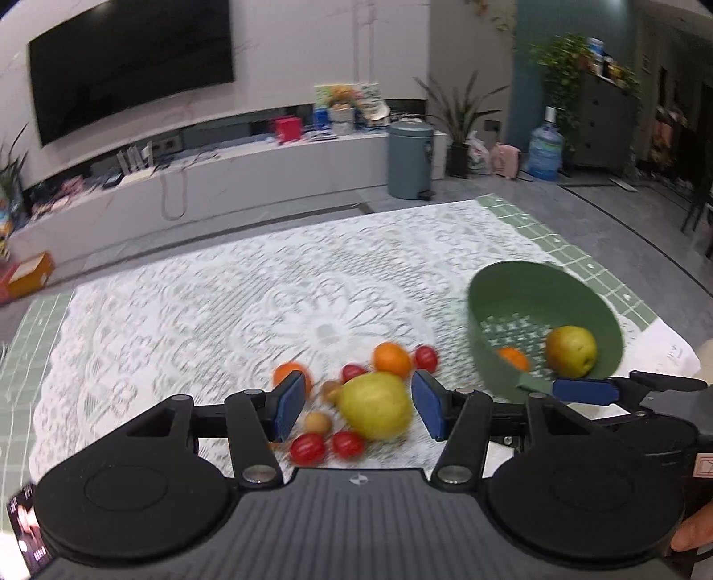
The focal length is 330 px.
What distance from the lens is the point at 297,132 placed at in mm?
1654

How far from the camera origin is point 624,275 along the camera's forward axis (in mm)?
1234

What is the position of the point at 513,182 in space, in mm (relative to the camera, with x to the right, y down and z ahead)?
(1092, -818, 2062)

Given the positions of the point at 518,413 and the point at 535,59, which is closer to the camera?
the point at 518,413

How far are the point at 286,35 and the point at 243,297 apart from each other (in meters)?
1.71

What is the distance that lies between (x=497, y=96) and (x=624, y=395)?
256.4 centimetres

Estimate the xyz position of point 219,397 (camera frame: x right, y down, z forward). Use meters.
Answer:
(-0.154, 0.110, 0.334)

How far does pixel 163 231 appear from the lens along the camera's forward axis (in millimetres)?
1553

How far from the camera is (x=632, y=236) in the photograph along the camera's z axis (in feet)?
5.08

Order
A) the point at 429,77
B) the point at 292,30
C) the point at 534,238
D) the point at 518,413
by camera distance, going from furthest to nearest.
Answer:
1. the point at 429,77
2. the point at 292,30
3. the point at 534,238
4. the point at 518,413

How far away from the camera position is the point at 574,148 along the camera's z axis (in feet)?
7.00

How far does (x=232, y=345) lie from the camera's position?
1.299 ft

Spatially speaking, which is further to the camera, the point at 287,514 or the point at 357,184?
the point at 357,184

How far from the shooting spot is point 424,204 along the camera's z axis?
5.634 ft

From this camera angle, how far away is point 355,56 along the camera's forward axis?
1.58 m

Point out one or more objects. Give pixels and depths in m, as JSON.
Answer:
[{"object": "bowl", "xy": [544, 286], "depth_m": 0.391}, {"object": "pear", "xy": [377, 411], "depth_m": 0.269}]

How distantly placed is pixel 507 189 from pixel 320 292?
191.4 centimetres

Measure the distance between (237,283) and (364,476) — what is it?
0.48 meters
